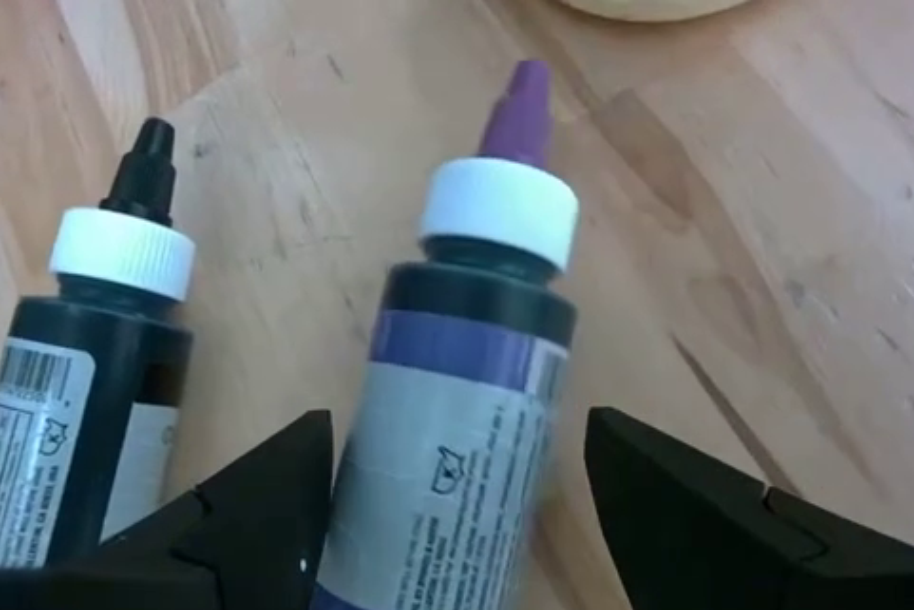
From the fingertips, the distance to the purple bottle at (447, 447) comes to 1.8 cm.
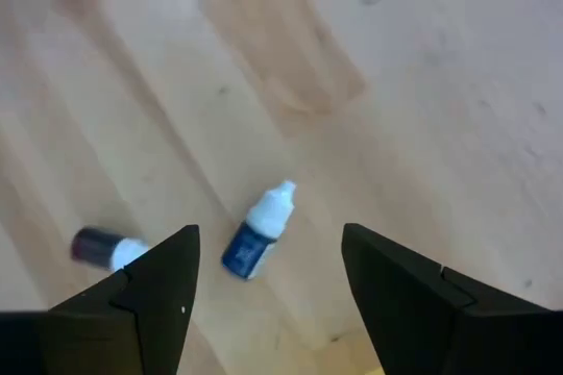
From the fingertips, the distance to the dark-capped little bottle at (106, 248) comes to 10.1 cm.
